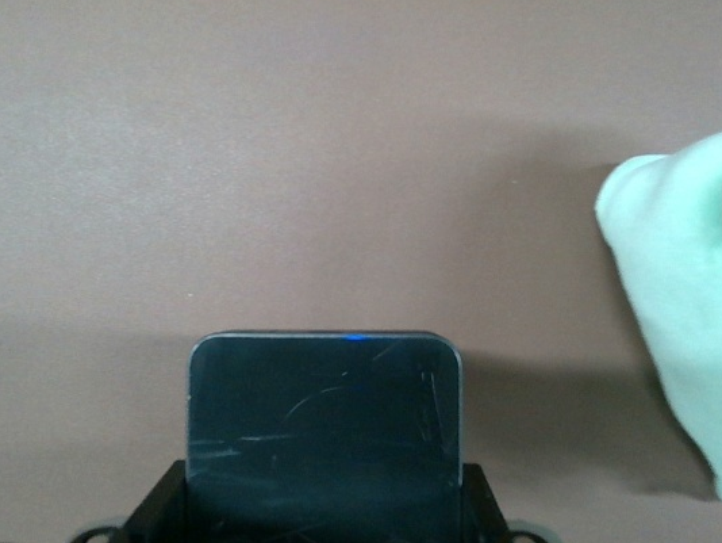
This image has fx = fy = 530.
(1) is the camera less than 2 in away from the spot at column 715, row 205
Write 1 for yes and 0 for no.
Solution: 0
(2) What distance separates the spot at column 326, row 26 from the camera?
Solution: 7.9 in.
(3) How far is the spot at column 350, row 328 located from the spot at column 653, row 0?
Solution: 6.8 in.
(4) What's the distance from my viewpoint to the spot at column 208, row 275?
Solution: 7.7 in.
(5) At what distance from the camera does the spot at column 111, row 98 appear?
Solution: 7.7 in.
